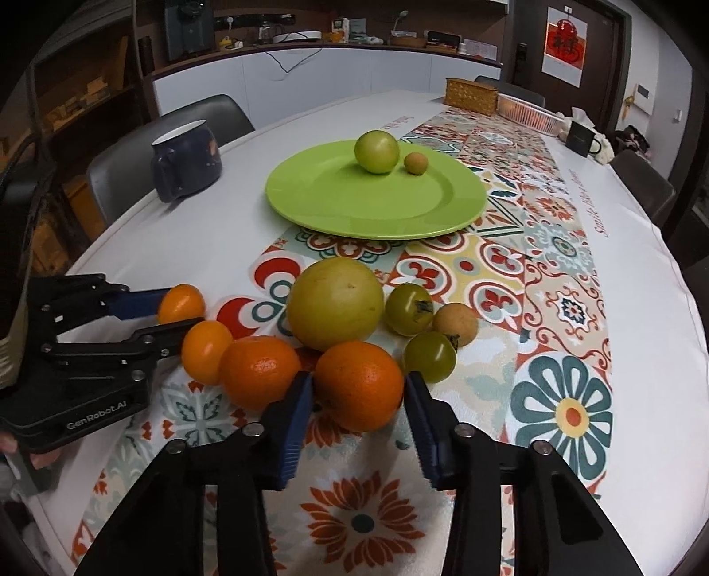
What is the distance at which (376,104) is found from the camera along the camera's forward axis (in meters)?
0.59

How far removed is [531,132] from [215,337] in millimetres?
914

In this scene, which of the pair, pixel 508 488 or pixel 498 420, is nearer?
pixel 508 488

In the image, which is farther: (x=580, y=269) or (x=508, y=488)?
(x=580, y=269)

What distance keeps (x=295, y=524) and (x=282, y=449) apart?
65 mm

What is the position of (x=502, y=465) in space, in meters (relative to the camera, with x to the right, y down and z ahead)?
(0.044, 0.049, 0.065)

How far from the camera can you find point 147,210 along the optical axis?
0.28 metres

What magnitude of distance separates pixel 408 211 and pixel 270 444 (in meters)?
0.21

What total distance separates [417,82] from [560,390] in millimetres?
2024

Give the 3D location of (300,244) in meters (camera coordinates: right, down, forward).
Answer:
(-0.046, -0.048, 0.211)

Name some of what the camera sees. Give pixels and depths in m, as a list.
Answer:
- big yellow-green fruit [336, 304]: 0.121 m
- small brown fruit [415, 163]: 0.266 m
- green plate [319, 200]: 0.242 m
- dark blue mug [186, 162]: 0.246 m
- green round fruit [377, 151]: 0.250 m

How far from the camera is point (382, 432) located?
125 mm

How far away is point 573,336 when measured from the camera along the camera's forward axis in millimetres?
156

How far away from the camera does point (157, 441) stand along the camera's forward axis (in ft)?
0.37

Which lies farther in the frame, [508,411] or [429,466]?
[508,411]

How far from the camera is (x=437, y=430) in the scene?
0.258ft

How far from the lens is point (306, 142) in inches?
14.77

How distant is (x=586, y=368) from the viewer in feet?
0.46
